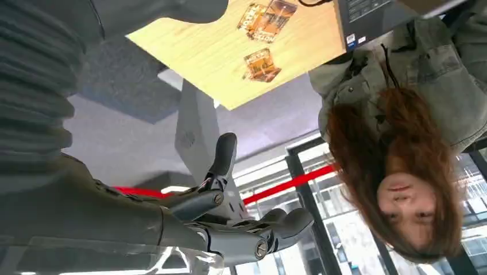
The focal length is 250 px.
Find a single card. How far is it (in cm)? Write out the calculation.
Position in the image: (261, 64)
Endpoints: (246, 74), (273, 62)
Size in the image = √((273 − 246)² + (74 − 62)²) = 30 px
Physical size ≈ 6.5 cm
Distance from the camera = focal length × physical size ÷ size in the image = 250 × 6.5 ÷ 30 = 54.2 cm
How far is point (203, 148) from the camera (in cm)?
132.2
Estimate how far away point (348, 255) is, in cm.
322.1
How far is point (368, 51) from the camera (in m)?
0.774
